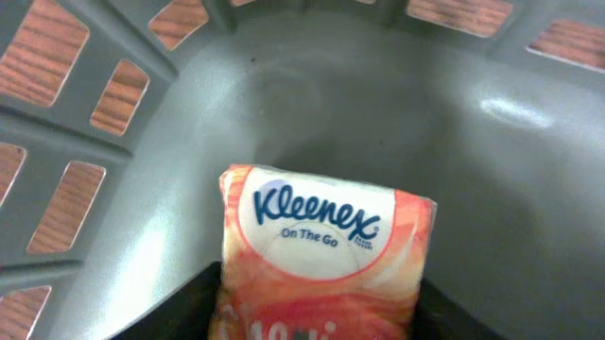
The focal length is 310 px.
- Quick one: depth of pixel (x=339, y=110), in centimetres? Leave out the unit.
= 10.6
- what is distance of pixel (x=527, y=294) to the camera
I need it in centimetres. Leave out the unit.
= 9.2
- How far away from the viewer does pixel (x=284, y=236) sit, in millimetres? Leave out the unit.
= 69
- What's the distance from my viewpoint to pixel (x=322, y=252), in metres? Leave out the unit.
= 0.068
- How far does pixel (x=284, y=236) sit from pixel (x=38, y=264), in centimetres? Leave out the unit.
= 6.9
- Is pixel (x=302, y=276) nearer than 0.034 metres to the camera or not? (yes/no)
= No.
